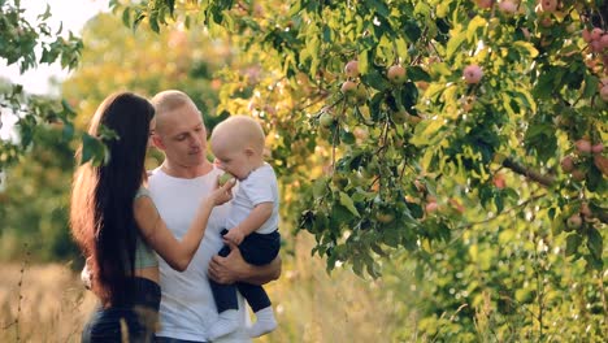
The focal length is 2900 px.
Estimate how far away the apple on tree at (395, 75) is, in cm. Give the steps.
Opposite edges: (386, 74), (406, 74)
True span ≈ 7.2 cm
Span in pixels = 406 − 386 = 20 px
Depth = focal length × true span / span in pixels = 2900 × 7.2 / 20 = 1044.0 cm
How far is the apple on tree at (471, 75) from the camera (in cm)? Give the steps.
Opposite edges: (462, 74), (483, 74)
True span ≈ 7.7 cm
Span in pixels = 483 − 462 = 21 px
Depth = focal length × true span / span in pixels = 2900 × 7.7 / 21 = 1063.3 cm
